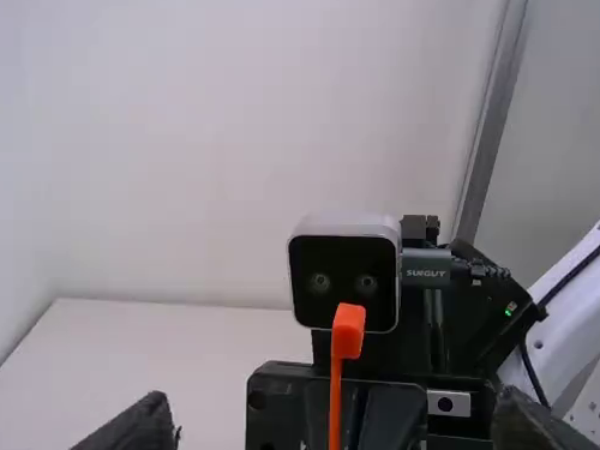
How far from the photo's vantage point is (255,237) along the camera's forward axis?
3.072ft

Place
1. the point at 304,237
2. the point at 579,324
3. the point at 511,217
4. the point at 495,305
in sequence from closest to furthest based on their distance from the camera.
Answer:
the point at 304,237
the point at 495,305
the point at 579,324
the point at 511,217

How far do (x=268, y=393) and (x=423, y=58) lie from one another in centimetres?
77.7

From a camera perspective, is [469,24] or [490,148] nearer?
[469,24]

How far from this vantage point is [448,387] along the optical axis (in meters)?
0.185

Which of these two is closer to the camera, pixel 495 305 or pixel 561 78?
pixel 495 305

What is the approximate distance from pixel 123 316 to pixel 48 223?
221 mm

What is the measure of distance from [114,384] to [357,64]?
2.177 feet

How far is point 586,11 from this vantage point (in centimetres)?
79.7

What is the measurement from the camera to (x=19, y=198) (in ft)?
2.714

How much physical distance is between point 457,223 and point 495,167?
5.15 inches

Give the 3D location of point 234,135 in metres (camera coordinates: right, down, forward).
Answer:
(-0.117, -0.162, 0.865)

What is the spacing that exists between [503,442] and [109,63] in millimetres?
868

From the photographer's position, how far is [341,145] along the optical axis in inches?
34.68

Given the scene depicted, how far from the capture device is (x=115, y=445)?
0.071 metres

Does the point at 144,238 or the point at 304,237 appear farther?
the point at 144,238

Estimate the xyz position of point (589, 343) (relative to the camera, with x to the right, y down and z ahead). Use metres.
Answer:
(0.198, 0.081, 0.303)

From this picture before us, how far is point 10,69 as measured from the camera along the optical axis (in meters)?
0.780

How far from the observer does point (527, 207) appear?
0.931 m

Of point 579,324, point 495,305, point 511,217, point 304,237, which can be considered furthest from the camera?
point 511,217

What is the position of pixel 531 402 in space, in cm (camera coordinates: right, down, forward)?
(4.1, 3.2, 7.9)

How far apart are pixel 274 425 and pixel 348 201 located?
0.750 meters

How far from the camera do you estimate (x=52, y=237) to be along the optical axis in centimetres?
91.7
